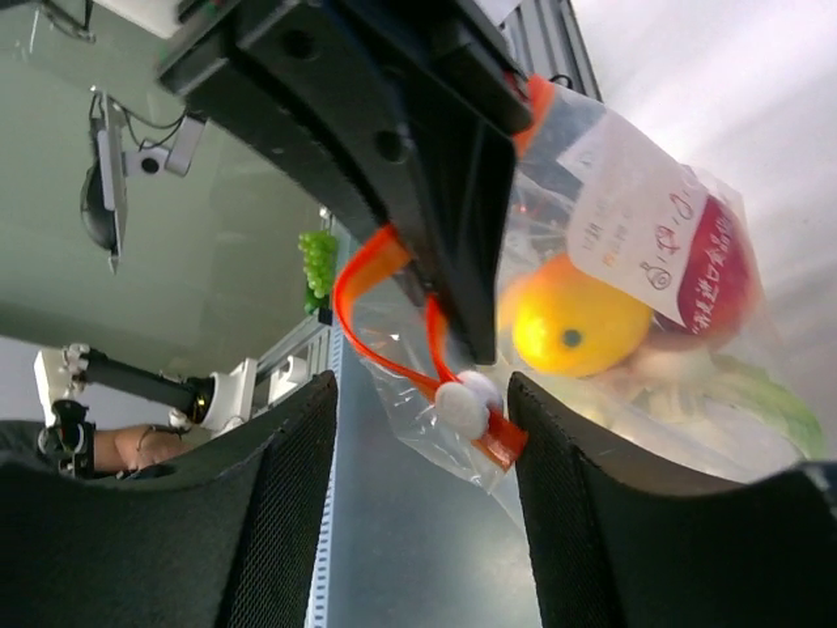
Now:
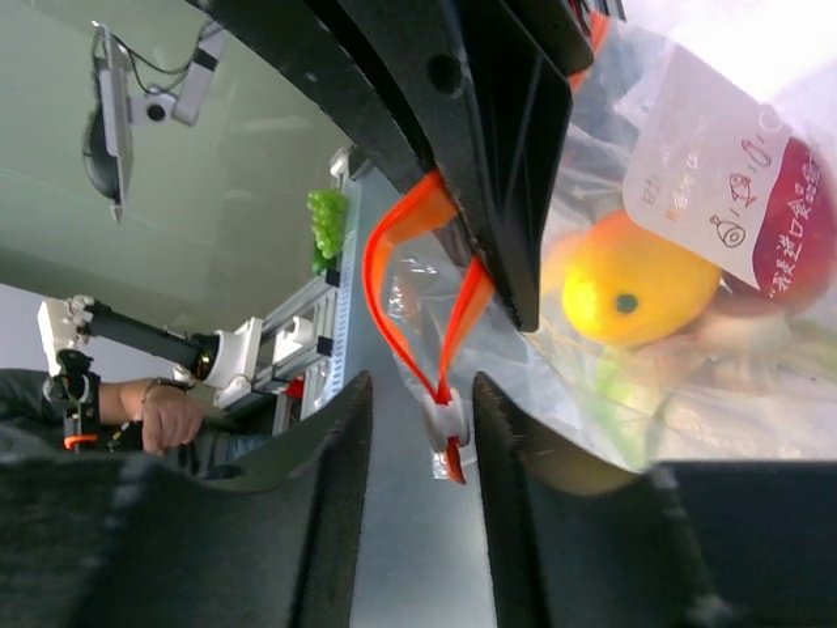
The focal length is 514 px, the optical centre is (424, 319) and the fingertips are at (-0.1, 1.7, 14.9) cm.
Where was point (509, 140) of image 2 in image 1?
[459, 193]
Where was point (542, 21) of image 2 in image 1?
[480, 93]
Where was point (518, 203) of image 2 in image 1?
[471, 246]
